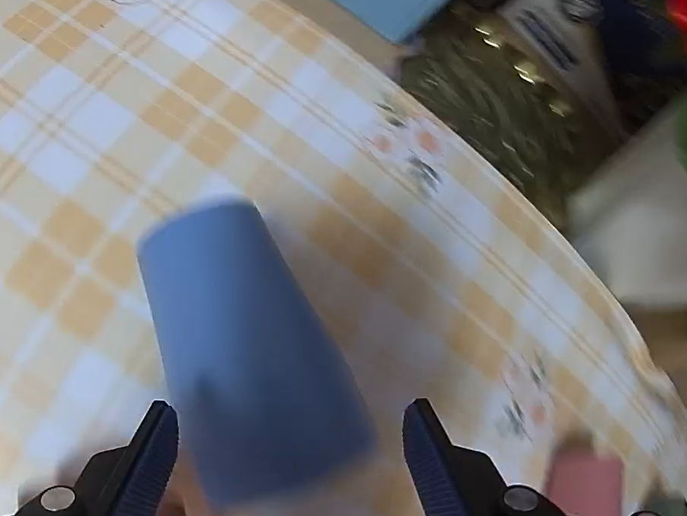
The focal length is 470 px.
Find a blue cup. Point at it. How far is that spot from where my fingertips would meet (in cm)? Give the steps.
Where the fingertips would meet: at (287, 408), depth ≈ 13.1 cm
Blue cup: at (273, 414), depth ≈ 14.5 cm
Ahead = object depth - fingertip depth = 14.5 - 13.1 = 1.4 cm
Right of the fingertips ≈ -0.5 cm
Down from the fingertips ≈ 0.6 cm
Total distance = √(ahead² + right² + down²) = √(1.4² + (-0.5)² + 0.6²) = 1.6 cm
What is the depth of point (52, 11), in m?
0.211
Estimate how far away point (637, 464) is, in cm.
33.6
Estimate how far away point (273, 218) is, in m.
0.238
